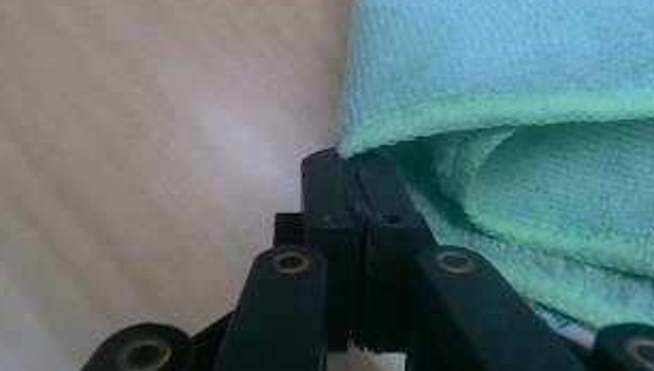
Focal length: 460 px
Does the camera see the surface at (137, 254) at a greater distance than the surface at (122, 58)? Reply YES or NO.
NO
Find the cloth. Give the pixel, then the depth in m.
(533, 33), 0.107 metres
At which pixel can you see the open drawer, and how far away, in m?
Open drawer not found
